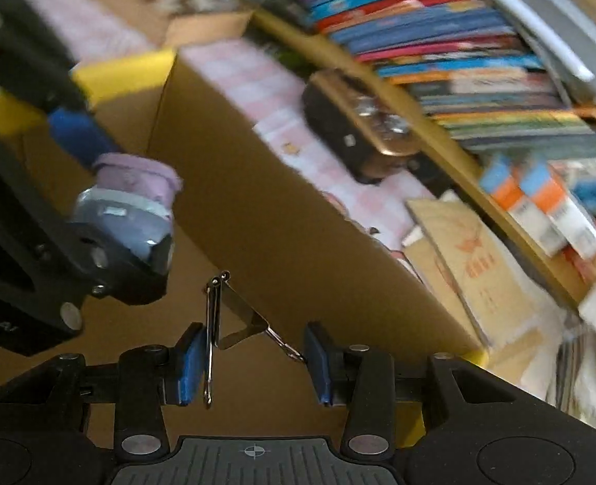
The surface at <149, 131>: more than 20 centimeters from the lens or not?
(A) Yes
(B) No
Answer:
A
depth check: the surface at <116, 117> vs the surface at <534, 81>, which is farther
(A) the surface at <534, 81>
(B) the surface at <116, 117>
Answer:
A
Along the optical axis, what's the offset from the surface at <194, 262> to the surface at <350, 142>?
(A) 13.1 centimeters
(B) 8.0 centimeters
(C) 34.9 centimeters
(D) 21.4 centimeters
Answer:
A
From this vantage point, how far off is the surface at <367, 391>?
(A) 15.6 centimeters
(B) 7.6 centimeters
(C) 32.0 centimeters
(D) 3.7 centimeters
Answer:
B
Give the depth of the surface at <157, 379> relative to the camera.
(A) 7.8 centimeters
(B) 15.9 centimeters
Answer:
A
